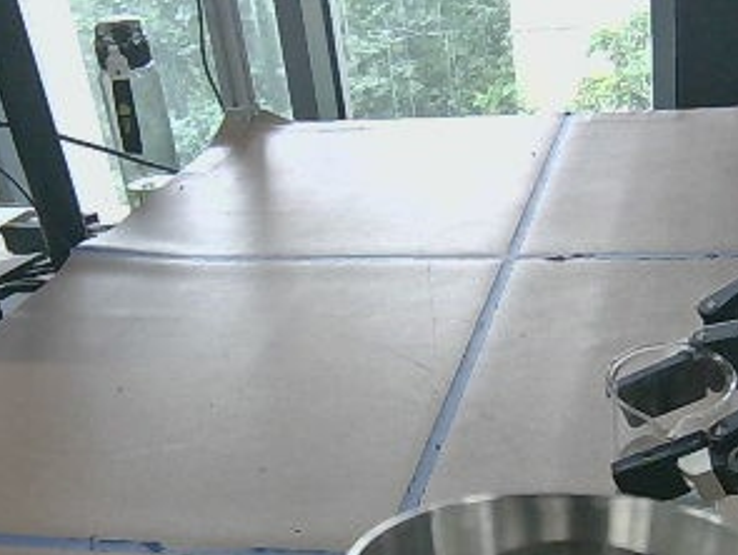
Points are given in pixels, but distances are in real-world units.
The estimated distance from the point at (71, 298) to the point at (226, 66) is 0.48m.
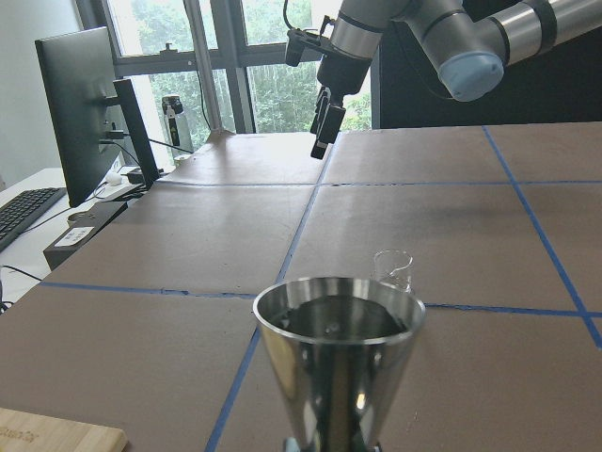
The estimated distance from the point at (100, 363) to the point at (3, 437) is 0.12m.
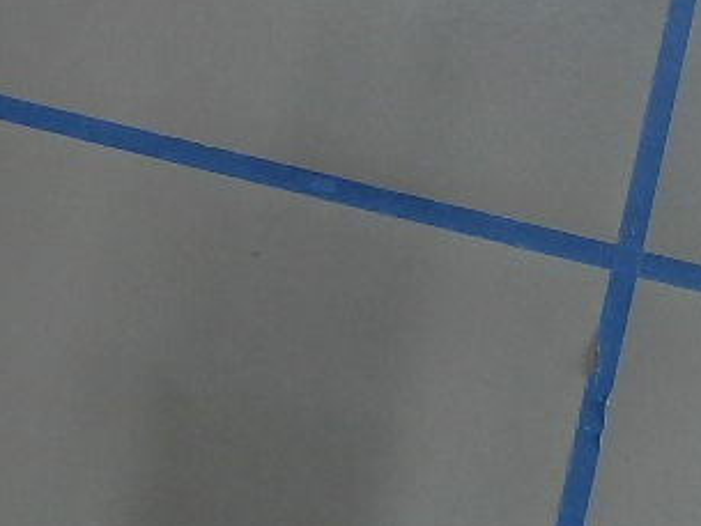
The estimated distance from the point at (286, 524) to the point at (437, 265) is 0.11m.
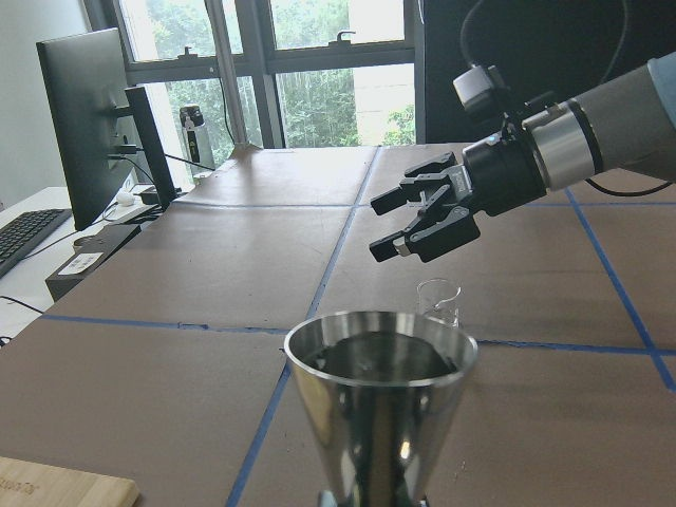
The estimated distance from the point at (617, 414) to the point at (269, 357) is 0.37m.
